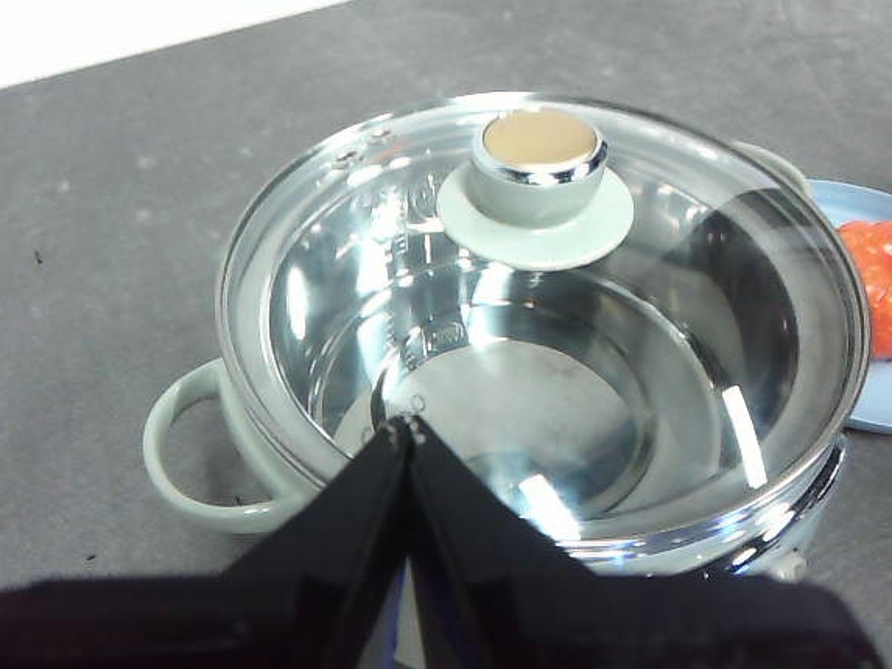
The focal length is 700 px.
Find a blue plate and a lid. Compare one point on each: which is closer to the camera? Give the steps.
Blue plate: at (846, 203), depth ≈ 49.8 cm
Lid: at (640, 377), depth ≈ 35.5 cm
Compare the depths: 35.5 < 49.8
Closer to the camera: lid
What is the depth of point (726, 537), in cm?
20.2
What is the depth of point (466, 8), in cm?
78.0
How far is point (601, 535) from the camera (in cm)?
19.4
